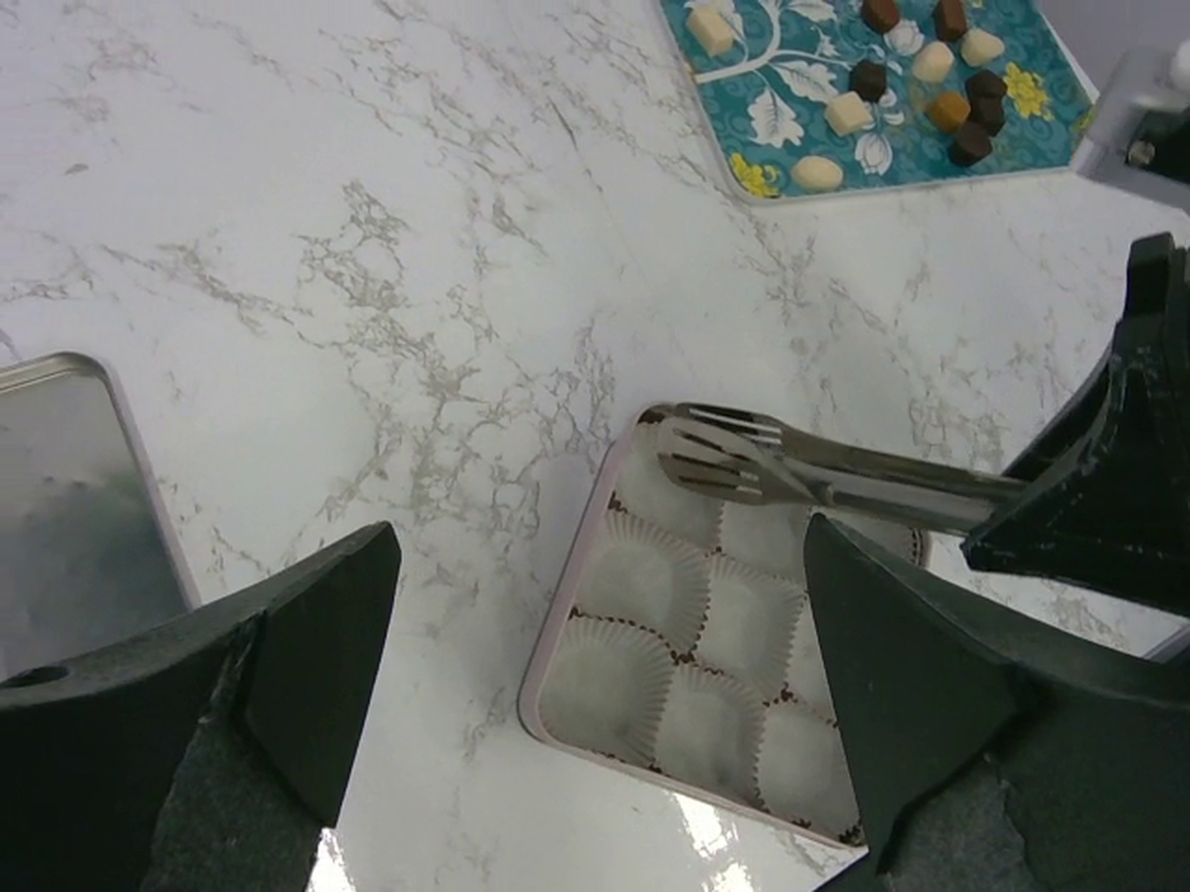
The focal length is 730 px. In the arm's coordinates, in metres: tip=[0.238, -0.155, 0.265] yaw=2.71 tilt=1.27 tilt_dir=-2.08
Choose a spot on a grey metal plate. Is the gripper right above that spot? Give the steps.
Grey metal plate: at (75, 502)
Spot straight below the gripper: (496, 662)
Offset right in the picture ≈ -0.212 m
Offset up in the picture ≈ 0.072 m
Picture right, in the arm's axes = (cos(yaw), sin(yaw)) = (cos(2.71), sin(2.71)) = (-0.908, 0.418)
Picture up, in the arm's axes = (-sin(yaw), cos(yaw)) = (-0.418, -0.908)
Move = offset right · picture right + offset up · picture up = -0.212 · (-0.908, 0.418) + 0.072 · (-0.418, -0.908) = (0.162, -0.154) m
Goal = tip + move = (0.238, -0.155) + (0.162, -0.154) = (0.400, -0.309) m
Length of the move = √(0.162² + (-0.154)²) = 0.224 m
Lined up (within 0.02 m)? 0.224 ≥ 0.02, so no
